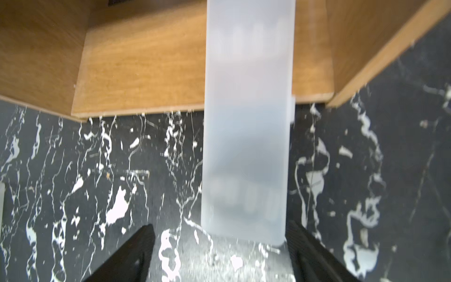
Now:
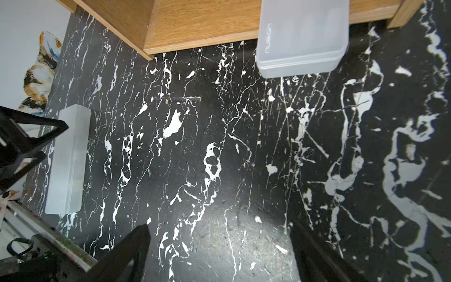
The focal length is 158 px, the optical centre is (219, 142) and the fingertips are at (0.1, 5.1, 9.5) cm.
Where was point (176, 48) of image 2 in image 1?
[113, 114]
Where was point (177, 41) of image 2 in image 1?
[112, 108]
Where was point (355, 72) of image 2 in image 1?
[304, 150]
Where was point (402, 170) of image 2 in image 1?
[360, 258]
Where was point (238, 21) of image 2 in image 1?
[181, 92]
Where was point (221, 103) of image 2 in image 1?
[173, 180]
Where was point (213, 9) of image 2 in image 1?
[153, 74]
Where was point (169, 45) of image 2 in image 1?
[103, 112]
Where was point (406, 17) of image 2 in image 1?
[341, 101]
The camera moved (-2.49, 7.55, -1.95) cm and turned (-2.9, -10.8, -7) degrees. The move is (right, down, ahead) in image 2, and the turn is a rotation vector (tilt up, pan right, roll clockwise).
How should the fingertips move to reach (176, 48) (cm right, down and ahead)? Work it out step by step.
Match in image 1: (113, 114)
Lens distortion: small, but non-square pixels can throw off triangulation
Depth by eye ≈ 24.4 cm
Right of the camera ≈ -6.6 cm
Down from the camera ≈ -13.6 cm
From the fingertips = (right, down, depth) − fingertips = (-6.6, -13.6, 24.4) − (0.1, 5.1, 9.5) = (-6.7, -18.7, 14.9) cm
If I closed now, would that point be between the fingertips? no
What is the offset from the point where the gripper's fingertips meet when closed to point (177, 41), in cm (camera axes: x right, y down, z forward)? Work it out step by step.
Match in image 1: (112, 108)
Lens distortion: small, but non-square pixels can throw off triangulation
Depth by eye ≈ 23.5 cm
Right of the camera ≈ -6.2 cm
Down from the camera ≈ -14.1 cm
From the fingertips = (right, down, depth) − fingertips = (-6.2, -14.1, 23.5) − (0.1, 5.1, 9.5) = (-6.3, -19.2, 14.0) cm
If I closed now, would that point be between the fingertips? no
